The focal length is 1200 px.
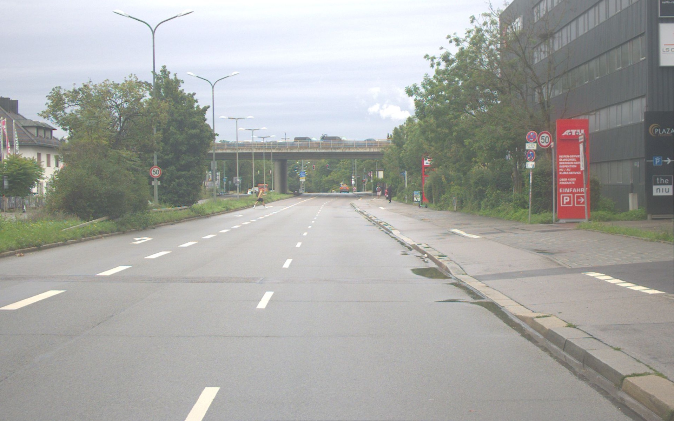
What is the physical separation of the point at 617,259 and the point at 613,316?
29.9 ft

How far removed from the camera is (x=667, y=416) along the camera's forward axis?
26.5ft

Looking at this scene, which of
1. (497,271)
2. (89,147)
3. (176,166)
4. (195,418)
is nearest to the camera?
(195,418)

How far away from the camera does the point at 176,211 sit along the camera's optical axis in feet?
183

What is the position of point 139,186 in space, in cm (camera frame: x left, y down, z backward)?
(695, -68, -4285)

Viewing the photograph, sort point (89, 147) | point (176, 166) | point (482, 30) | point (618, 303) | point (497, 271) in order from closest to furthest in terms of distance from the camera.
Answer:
point (618, 303) → point (497, 271) → point (89, 147) → point (482, 30) → point (176, 166)

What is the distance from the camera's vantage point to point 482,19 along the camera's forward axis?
54707mm

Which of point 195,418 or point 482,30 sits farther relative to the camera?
point 482,30

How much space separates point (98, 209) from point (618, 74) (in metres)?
21.1

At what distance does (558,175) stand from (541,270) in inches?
957

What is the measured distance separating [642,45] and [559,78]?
4.85m

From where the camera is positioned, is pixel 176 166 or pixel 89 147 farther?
pixel 176 166

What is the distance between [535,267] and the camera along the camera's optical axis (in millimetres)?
22091

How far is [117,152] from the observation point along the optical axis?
46.0 m

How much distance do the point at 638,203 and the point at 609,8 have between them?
9.36 meters

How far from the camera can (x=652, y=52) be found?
42.7 metres

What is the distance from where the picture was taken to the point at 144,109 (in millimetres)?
47891

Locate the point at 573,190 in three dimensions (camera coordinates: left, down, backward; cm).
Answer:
(-823, -53, -4139)

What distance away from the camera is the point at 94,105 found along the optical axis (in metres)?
46.8

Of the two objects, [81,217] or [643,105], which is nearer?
[81,217]

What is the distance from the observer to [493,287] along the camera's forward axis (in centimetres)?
1912

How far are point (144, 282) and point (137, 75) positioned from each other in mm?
29376

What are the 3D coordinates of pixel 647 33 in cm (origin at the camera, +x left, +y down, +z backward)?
(-1124, -617, -4317)
